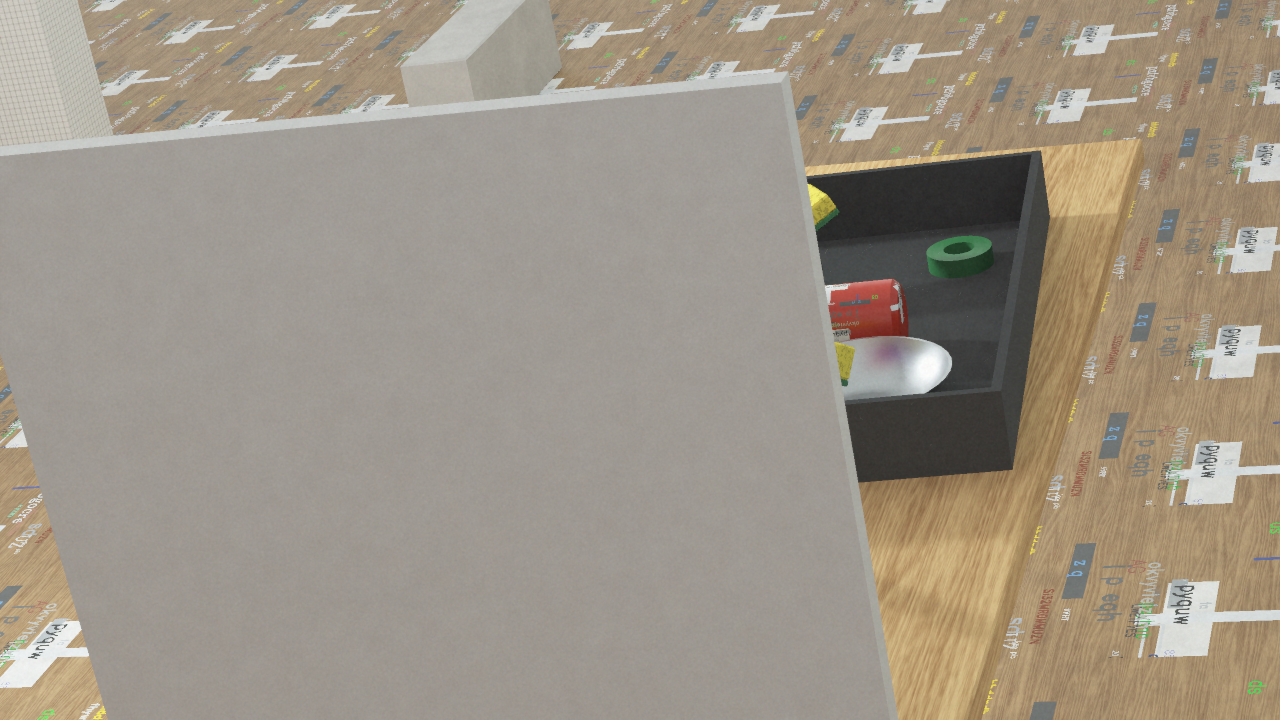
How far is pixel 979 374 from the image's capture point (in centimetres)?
258.1

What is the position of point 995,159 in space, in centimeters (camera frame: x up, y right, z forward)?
(20.9, 37.0, 290.3)

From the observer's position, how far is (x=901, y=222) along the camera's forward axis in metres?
2.951

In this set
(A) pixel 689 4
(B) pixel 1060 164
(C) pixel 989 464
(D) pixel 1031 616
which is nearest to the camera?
(C) pixel 989 464

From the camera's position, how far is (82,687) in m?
3.800

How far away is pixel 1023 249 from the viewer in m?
2.651

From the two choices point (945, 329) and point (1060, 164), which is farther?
point (1060, 164)

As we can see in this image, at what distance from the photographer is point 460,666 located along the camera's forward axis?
1829 mm

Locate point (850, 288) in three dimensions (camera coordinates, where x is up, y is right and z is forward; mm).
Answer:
(68, 199, 2644)

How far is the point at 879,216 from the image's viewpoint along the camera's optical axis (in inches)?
116.27

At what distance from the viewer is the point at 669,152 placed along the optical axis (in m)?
1.636

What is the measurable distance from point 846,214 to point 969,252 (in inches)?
7.41

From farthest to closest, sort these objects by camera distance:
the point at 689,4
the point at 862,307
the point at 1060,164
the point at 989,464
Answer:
the point at 689,4 > the point at 1060,164 > the point at 862,307 > the point at 989,464

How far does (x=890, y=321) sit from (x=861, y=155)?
265.3 cm

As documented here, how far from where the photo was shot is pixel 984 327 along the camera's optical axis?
2681mm

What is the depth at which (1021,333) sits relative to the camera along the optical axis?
2558 mm

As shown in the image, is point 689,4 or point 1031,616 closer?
point 1031,616

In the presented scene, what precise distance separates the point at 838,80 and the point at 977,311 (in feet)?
9.926

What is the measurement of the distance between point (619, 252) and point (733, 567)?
0.716 ft

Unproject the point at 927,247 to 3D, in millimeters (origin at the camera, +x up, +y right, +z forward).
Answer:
(117, 299, 2904)

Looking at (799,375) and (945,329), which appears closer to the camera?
(799,375)

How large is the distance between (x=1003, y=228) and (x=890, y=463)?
57.6 centimetres

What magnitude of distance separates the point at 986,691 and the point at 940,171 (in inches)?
36.77
